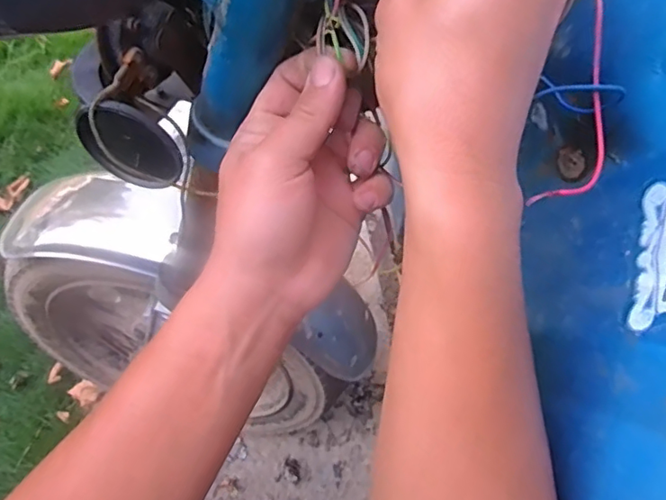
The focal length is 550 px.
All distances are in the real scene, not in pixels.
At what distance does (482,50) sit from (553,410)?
17.0cm

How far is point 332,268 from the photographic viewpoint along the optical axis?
0.279 metres

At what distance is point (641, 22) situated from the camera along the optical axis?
0.270 m

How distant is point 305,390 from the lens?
0.662m

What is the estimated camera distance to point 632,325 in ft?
0.773

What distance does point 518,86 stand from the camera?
0.685 feet

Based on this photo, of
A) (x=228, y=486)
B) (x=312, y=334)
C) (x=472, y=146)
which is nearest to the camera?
(x=472, y=146)

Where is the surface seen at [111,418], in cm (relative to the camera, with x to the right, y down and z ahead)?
(-10.8, 8.3, 26.5)

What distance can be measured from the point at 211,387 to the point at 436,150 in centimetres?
15.2

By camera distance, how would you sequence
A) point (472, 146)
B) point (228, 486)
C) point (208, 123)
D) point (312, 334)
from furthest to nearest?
point (228, 486)
point (312, 334)
point (208, 123)
point (472, 146)

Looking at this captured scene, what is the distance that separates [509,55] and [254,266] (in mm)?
136

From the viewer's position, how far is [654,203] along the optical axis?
0.263 meters

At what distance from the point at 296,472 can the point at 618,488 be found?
2.166ft

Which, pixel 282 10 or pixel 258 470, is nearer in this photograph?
pixel 282 10

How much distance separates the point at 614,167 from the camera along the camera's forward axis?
11.31 inches

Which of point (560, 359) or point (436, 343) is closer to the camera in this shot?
point (436, 343)

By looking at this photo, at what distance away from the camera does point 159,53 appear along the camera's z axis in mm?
283

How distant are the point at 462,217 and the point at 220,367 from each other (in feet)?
0.441

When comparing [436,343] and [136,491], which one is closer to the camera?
[436,343]

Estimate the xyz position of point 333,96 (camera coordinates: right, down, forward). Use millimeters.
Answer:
(0, -70, 254)

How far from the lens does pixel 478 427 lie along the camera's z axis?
0.220 metres

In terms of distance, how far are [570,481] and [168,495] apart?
0.621ft

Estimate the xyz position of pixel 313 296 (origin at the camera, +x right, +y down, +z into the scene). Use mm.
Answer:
(-10, 24, 274)
